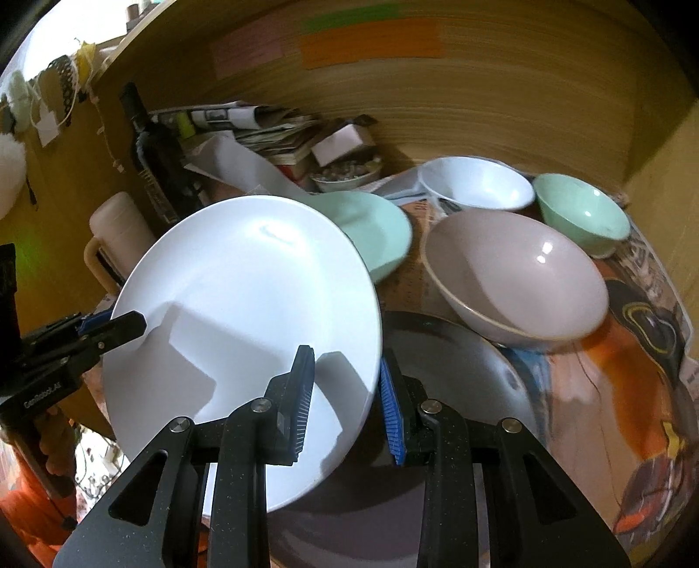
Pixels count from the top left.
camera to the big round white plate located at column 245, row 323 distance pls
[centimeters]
15.2 centimetres

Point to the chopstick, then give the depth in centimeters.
There isn't a chopstick in this view.

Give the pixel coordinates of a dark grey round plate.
column 459, row 376

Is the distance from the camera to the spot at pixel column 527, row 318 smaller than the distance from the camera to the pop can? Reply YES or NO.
I'd need a view that shows the pop can, and this one doesn't.

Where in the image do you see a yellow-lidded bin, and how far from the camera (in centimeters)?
I'd need a view that shows the yellow-lidded bin, and this one doesn't.

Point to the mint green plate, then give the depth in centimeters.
column 376, row 232, 30.4 centimetres

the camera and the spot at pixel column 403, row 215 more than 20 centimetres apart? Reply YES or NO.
YES

